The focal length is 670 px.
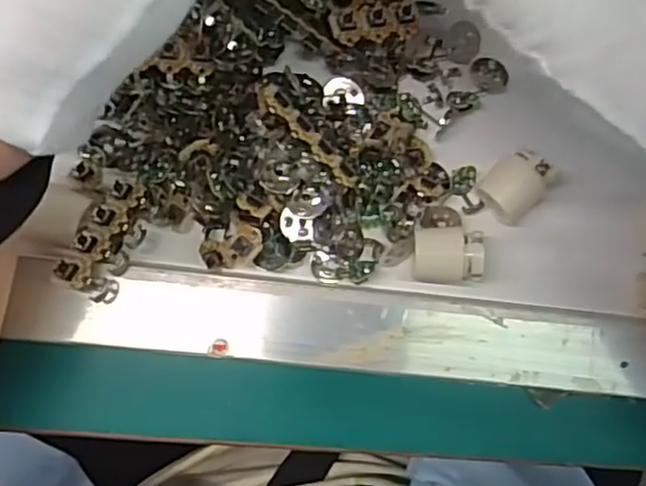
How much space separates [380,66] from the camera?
253 millimetres

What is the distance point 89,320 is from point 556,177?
206 millimetres

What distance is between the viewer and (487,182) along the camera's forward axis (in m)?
0.253

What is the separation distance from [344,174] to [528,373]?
0.100 meters

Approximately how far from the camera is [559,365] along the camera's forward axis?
24.4 centimetres

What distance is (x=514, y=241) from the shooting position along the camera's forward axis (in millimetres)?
263

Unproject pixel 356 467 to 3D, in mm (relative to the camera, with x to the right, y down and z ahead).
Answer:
(19, 120, 353)

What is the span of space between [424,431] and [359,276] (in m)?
0.169

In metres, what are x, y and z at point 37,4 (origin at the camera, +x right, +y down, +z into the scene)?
(-0.055, -0.046, 0.135)

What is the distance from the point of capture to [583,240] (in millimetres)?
261

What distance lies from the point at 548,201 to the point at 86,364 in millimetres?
223

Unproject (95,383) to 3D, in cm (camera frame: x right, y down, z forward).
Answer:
(-11.0, 6.9, 33.3)

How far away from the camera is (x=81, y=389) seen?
1.088 feet

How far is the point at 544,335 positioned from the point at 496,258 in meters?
0.036

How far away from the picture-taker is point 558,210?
26.1cm

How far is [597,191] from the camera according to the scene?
25.7 centimetres

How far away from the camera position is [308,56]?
266 millimetres
